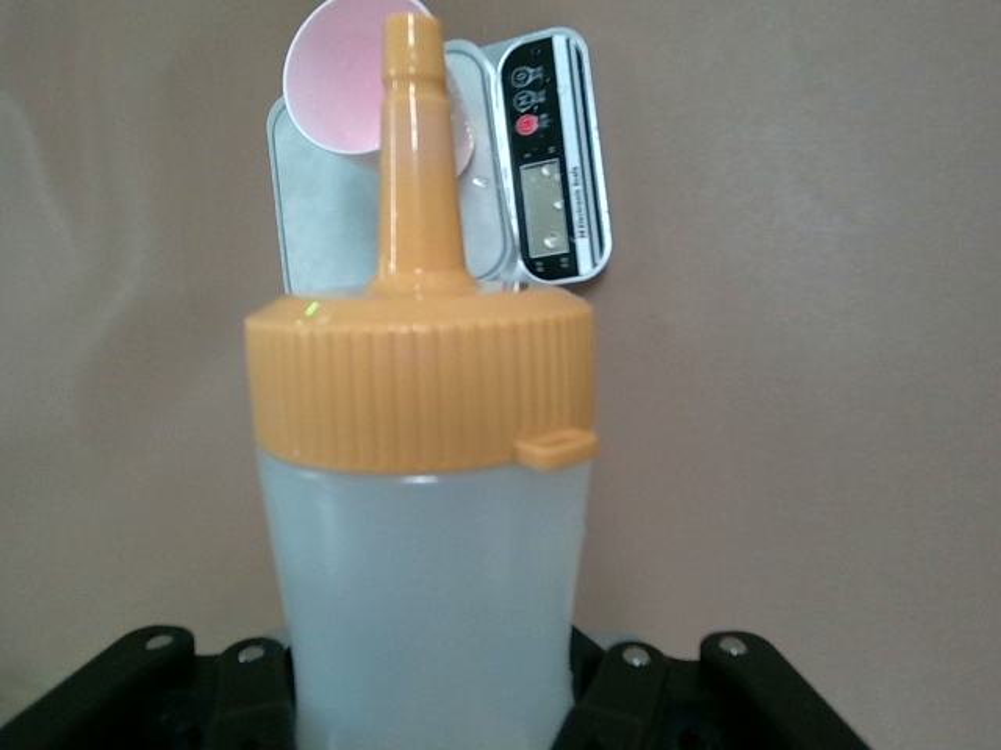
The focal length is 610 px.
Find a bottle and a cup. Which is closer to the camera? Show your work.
Bottle: pixel (424, 516), depth ≈ 8.4 cm
Cup: pixel (338, 92), depth ≈ 27.1 cm
Comparison: 8.4 < 27.1
Closer: bottle
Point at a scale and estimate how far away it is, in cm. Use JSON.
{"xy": [540, 155], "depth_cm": 34.6}
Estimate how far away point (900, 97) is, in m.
0.315
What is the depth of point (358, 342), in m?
0.076
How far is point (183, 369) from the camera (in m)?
0.438
